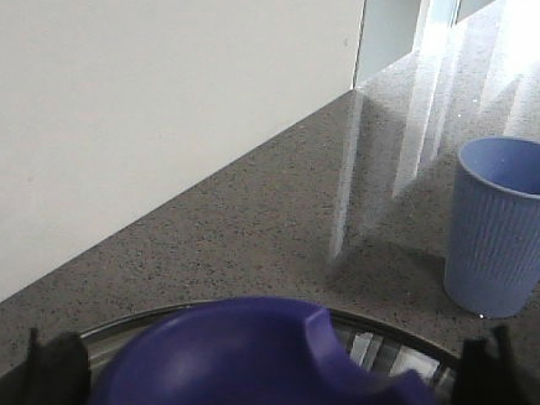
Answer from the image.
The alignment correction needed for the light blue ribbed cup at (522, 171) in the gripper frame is 17.1 cm right and 5.2 cm down.
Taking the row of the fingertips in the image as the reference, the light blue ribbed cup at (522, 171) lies above it.
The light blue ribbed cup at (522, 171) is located 34.9 cm from the end effector's fingertips.
